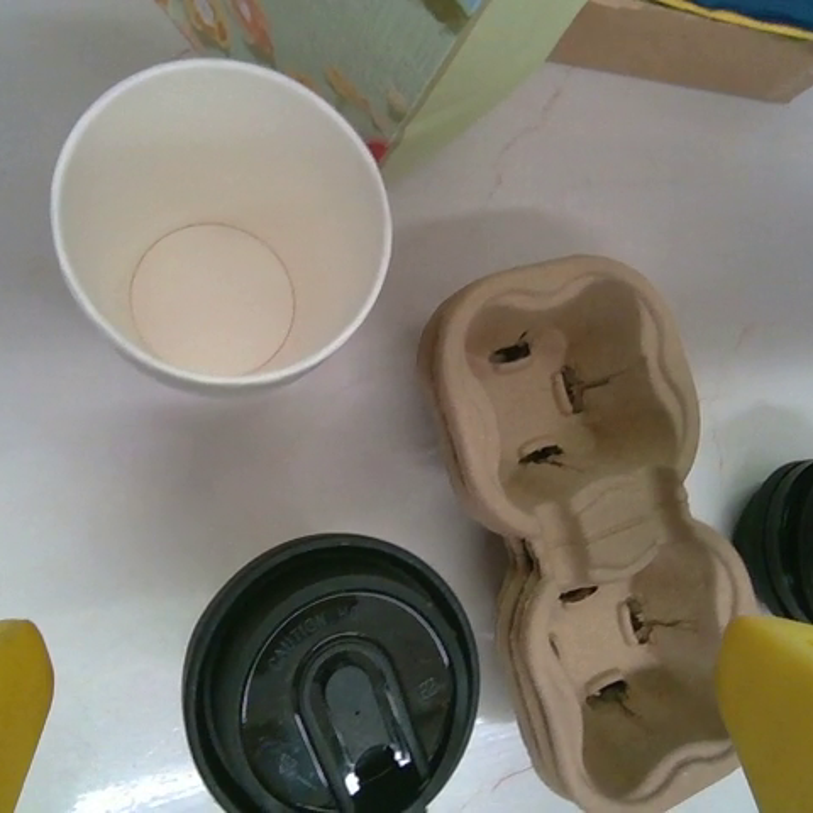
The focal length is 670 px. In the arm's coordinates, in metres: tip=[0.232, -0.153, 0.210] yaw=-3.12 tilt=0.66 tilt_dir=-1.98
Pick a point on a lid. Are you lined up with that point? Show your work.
Lid: pixel (329, 686)
Spot straight below the gripper: (272, 579)
Offset right in the picture ~ 0.013 m
Offset up in the picture ~ -0.028 m
Picture right, in the arm's axes = (cos(yaw), sin(yaw)) = (cos(-3.12), sin(-3.12)) = (-1.000, -0.022)
Picture up, in the arm's axes = (-sin(yaw), cos(yaw)) = (0.022, -1.000)
Move = offset right * picture right + offset up * picture up = 0.013 * (-1.000, -0.022) + (-0.028) * (0.022, -1.000) = (-0.014, 0.028) m
Target = tip + move = (0.232, -0.153) + (-0.014, 0.028) = (0.218, -0.125) m
Distance to move = sqrt((-0.014)**2 + 0.028**2) = 0.031 m
Lined up (within 0.02 m)? 0.031 >= 0.02, so no
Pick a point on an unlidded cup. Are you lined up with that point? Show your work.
Unlidded cup: pixel (221, 215)
Spot straight below the gripper: (272, 579)
Offset right in the picture ~ -0.013 m
Offset up in the picture ~ 0.128 m
Picture right, in the arm's axes = (cos(yaw), sin(yaw)) = (cos(-3.12), sin(-3.12)) = (-1.000, -0.022)
Picture up, in the arm's axes = (-sin(yaw), cos(yaw)) = (0.022, -1.000)
Move = offset right * picture right + offset up * picture up = -0.013 * (-1.000, -0.022) + 0.128 * (0.022, -1.000) = (0.016, -0.128) m
Target = tip + move = (0.232, -0.153) + (0.016, -0.128) = (0.248, -0.281) m
Distance to move = sqrt(0.016**2 + (-0.128)**2) = 0.129 m
Lined up (within 0.02 m)? 0.129 >= 0.02, so no
